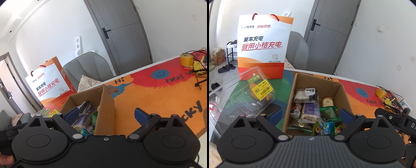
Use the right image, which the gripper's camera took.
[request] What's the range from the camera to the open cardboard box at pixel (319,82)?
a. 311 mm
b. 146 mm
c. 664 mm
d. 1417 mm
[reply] a.
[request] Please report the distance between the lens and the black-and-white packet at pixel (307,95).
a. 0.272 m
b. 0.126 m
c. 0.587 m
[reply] a.
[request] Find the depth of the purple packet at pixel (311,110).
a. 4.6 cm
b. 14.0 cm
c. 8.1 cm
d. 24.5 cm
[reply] d.
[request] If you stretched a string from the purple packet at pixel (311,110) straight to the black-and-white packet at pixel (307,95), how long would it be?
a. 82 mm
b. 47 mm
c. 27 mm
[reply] b.
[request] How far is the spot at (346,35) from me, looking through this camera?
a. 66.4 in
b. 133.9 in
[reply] a.
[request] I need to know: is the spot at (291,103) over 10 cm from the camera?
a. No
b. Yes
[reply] b.
